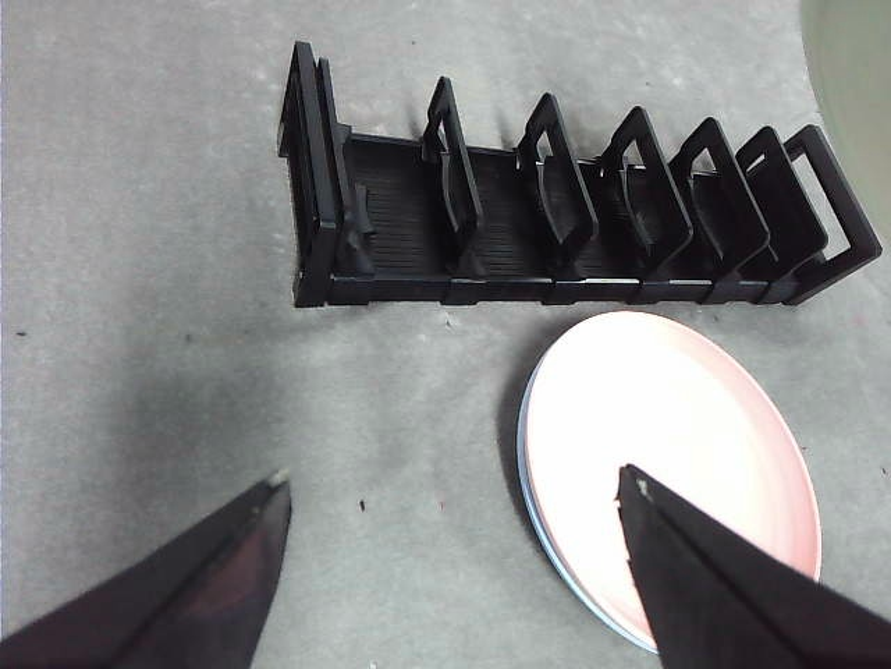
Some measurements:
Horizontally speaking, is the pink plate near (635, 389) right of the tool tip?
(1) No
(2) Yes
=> 2
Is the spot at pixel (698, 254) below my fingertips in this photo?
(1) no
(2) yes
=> 1
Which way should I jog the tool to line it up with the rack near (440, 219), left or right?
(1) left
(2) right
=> 1
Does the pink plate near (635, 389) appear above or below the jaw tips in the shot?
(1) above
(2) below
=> 1
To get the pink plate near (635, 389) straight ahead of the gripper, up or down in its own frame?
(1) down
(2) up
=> 1
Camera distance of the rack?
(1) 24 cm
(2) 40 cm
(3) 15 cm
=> 2
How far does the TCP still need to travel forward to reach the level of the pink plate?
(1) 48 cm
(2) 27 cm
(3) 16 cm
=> 2
